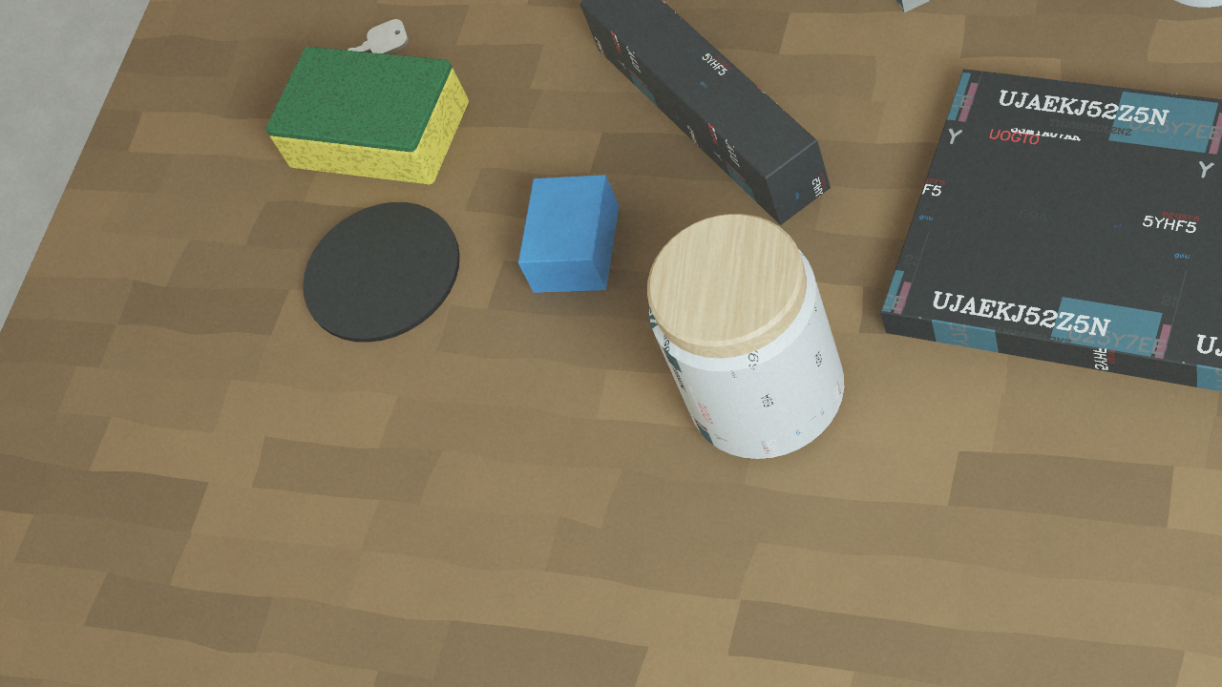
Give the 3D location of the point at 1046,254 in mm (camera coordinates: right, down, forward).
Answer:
(231, -47, 1043)

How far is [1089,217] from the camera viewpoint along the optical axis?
1048mm

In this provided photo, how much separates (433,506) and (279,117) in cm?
28.5

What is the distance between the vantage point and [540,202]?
1137mm

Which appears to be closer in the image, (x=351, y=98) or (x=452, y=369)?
(x=452, y=369)

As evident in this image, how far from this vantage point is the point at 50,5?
280.1cm

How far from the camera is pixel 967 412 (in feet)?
3.382

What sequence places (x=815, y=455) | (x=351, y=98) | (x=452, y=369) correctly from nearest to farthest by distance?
(x=815, y=455), (x=452, y=369), (x=351, y=98)

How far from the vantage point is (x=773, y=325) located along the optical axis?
3.125ft

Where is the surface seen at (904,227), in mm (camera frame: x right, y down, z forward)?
(165, -65, 1102)

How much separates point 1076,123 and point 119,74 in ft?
2.105

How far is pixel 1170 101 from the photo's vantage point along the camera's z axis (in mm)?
1074

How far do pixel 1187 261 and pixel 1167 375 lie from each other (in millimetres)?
62

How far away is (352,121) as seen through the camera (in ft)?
3.929

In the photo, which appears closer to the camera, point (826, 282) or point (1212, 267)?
point (1212, 267)

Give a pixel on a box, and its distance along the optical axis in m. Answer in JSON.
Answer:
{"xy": [711, 102], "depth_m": 1.125}

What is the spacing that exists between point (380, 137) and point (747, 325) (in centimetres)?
33.0

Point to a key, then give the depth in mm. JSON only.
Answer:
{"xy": [385, 38], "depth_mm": 1281}

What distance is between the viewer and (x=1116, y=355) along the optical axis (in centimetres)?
100.5
